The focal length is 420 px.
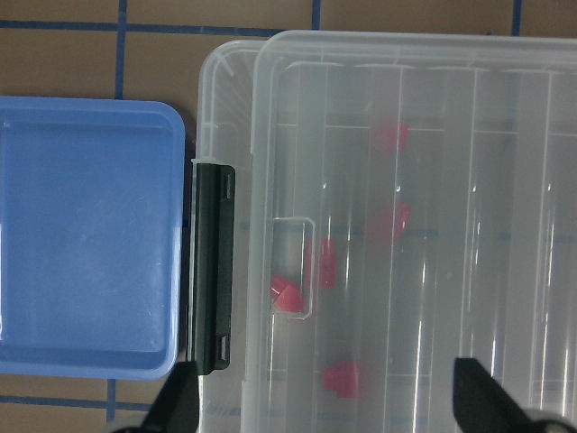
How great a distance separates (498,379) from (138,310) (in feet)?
1.345

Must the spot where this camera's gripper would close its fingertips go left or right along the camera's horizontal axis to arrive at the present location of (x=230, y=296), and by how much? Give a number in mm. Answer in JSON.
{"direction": "left", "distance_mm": 63}

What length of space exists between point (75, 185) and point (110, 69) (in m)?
0.150

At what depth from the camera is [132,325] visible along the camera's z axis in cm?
52.6

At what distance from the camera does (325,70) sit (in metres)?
0.358

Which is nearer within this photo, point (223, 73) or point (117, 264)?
point (223, 73)

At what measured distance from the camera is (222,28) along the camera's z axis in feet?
1.675

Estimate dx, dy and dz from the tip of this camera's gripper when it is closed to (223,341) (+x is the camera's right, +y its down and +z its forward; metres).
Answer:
(-0.069, 0.045, 0.188)

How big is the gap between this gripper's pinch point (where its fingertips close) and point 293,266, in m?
0.308

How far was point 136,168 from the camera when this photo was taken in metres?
0.516

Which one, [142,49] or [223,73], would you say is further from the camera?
[142,49]

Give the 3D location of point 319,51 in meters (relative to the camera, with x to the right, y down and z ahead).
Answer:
(0.022, -0.130, 0.327)

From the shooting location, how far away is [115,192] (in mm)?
518

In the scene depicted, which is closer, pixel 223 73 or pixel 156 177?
pixel 223 73

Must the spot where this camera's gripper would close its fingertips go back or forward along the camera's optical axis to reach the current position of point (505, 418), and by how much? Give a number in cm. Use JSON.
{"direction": "back", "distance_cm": 5.1}

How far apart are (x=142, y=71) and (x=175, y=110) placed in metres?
0.077

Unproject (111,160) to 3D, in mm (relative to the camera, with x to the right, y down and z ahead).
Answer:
(-222, -72, 517)

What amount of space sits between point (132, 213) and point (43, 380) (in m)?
0.245

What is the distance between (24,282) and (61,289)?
0.048 metres

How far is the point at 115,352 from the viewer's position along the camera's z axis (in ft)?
1.732

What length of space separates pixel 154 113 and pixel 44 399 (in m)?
0.391

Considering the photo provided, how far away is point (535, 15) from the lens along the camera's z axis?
1.650 ft

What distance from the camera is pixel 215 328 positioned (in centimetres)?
34.8

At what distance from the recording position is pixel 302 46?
12.78 inches

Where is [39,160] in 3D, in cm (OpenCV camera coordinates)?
(-31.3, -7.2, 51.8)
